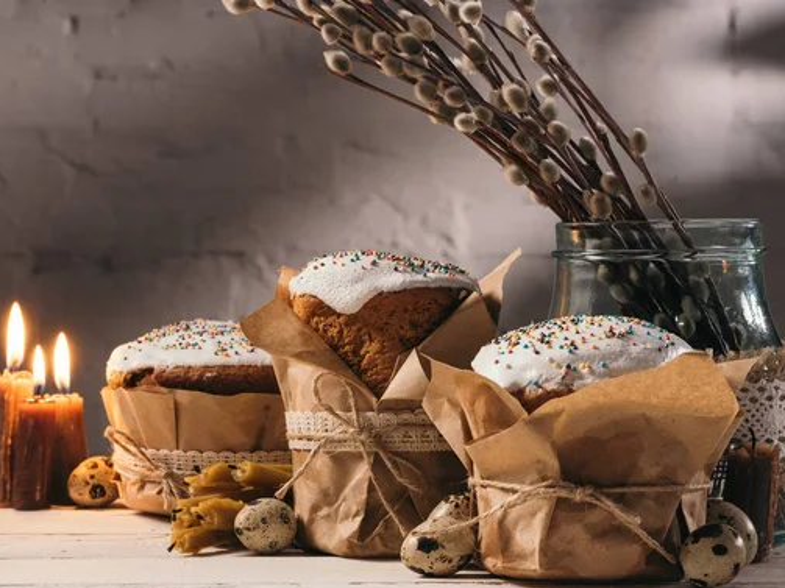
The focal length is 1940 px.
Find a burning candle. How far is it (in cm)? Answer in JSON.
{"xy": [7, 409], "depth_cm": 133.6}
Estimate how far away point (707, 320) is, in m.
1.104
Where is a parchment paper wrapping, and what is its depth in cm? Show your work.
Position in the image: (596, 457)
Edge pixels: (475, 476), (728, 442)
Apparent span = sqrt((728 - 475)^2 + (476 - 442)^2) = 255 px
True span ≈ 12.9 cm
Distance = focal length * true span / apparent span = 1940 * 12.9 / 255 = 98.1 cm
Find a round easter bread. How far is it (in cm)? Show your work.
Position in the image: (573, 354)
Edge pixels: (475, 370), (681, 339)
Apparent span = sqrt((681 - 475)^2 + (370 - 339)^2) = 208 px
True span ≈ 10.8 cm
Distance = focal length * true span / apparent span = 1940 * 10.8 / 208 = 100.7 cm
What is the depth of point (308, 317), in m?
1.102
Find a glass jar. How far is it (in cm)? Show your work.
Position in the image: (689, 308)
Edge pixels: (623, 223), (782, 538)
Apparent span = sqrt((782 - 623)^2 + (538 - 223)^2) = 353 px
True span ≈ 20.2 cm
Distance = focal length * true span / apparent span = 1940 * 20.2 / 353 = 111.0 cm
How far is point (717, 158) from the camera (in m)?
1.567
